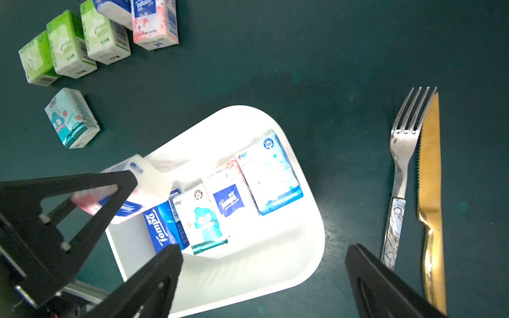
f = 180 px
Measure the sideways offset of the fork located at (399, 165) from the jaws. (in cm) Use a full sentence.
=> The TCP must translate sideways to align with the fork located at (399, 165), by 14.7 centimeters to the right.
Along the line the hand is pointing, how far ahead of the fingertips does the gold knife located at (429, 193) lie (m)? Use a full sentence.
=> To be level with the gold knife located at (429, 193), the gripper must still advance 0.090 meters.
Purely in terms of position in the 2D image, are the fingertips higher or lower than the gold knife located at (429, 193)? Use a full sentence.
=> In the 2D image, the fingertips appear lower than the gold knife located at (429, 193).
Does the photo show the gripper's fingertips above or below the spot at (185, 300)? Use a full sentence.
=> In the photo, the gripper's fingertips are above the spot at (185, 300).
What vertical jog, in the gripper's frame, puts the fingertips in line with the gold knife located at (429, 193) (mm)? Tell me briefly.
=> Go 27 millimeters down.
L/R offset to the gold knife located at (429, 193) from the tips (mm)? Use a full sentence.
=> The left/right gap between the gripper fingers and the gold knife located at (429, 193) measures 175 millimeters to the right.
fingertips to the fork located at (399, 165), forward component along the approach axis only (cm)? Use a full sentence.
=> Only counting the approach direction, the fork located at (399, 165) is forward of the fingertip plane by 10.6 centimeters.
